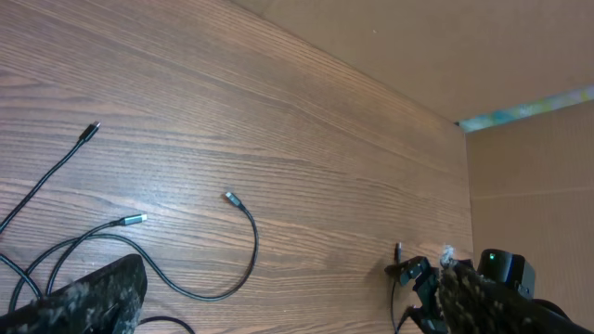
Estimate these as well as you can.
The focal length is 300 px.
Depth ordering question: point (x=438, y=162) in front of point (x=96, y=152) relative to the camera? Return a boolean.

False

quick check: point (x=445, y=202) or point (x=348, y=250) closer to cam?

point (x=348, y=250)

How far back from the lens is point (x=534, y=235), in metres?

0.744

